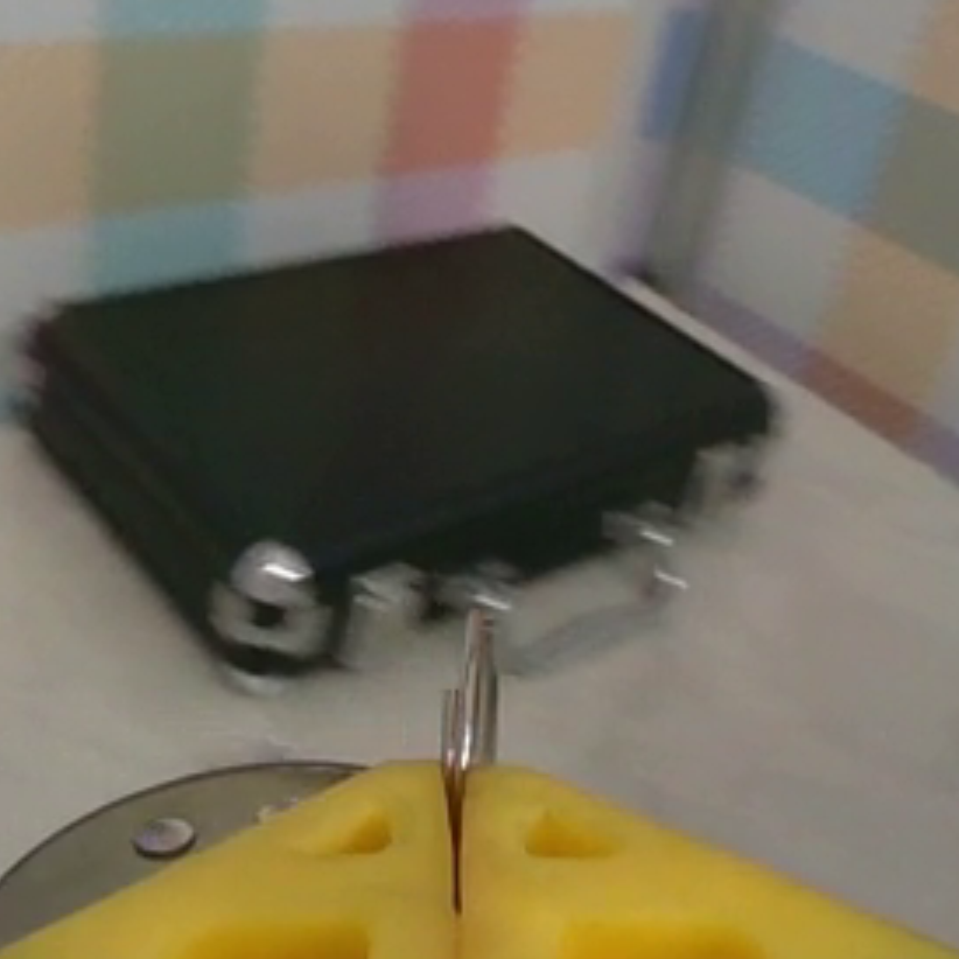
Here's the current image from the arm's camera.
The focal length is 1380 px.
Can the hand, opened 50 cm, get around the black case? True or false?

true

